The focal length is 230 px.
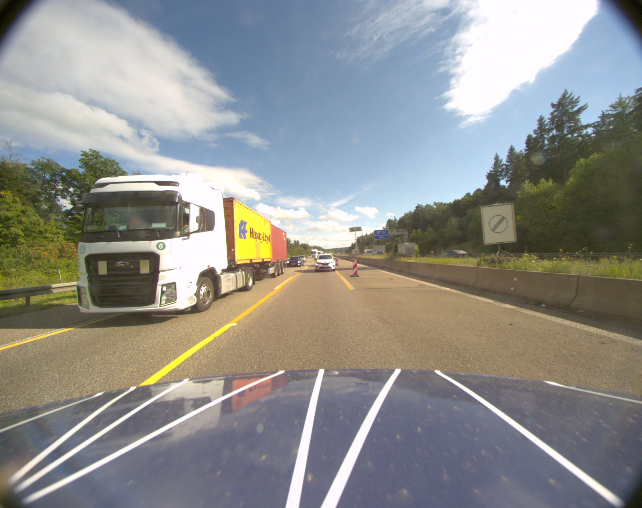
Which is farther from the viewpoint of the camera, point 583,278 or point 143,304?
point 583,278

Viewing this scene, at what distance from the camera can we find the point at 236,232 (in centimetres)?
898

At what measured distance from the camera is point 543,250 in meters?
28.7

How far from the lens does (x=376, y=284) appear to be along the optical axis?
39.1ft

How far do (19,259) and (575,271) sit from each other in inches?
1222

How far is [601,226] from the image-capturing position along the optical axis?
891 inches

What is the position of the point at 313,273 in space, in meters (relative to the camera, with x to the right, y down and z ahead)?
(-0.70, 1.47, 18.92)

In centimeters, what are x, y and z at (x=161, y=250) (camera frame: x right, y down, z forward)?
(-370, -15, 517)

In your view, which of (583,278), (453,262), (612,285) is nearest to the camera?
(612,285)

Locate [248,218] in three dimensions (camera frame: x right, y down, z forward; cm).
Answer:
(-340, -172, 1039)

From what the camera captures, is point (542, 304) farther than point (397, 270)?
No

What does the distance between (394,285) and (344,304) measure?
472 centimetres

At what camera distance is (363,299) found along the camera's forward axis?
813 centimetres

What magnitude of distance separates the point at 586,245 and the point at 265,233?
111 feet

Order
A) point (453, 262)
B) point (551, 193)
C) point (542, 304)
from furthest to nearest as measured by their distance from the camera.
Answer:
1. point (551, 193)
2. point (453, 262)
3. point (542, 304)

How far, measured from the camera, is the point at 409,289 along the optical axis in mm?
9857

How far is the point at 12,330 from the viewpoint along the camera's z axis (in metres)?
5.69

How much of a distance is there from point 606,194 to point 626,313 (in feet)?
83.3

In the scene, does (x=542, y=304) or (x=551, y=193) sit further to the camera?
(x=551, y=193)

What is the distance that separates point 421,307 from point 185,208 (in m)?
6.96

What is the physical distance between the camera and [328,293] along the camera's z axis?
9.63 metres

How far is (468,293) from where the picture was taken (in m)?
8.64

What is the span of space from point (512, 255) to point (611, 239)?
34.7ft
